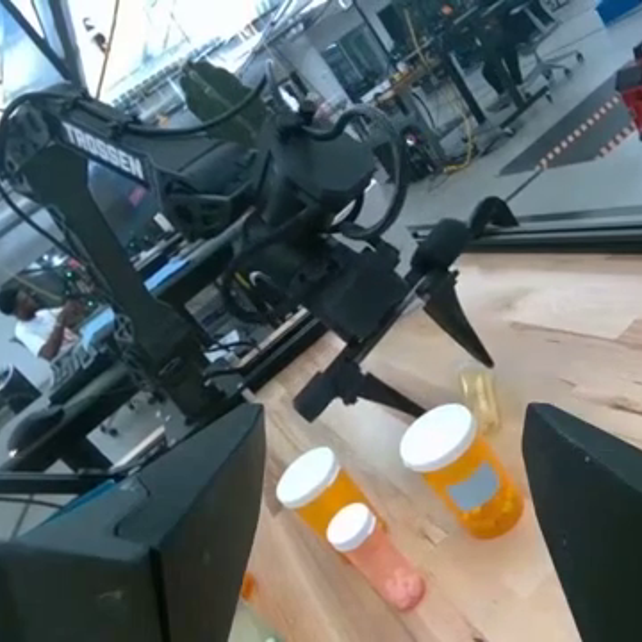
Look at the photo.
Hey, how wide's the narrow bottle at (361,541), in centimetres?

The narrow bottle at (361,541): about 2.3 centimetres.

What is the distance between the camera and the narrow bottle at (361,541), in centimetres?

The camera is 29.8 centimetres from the narrow bottle at (361,541).

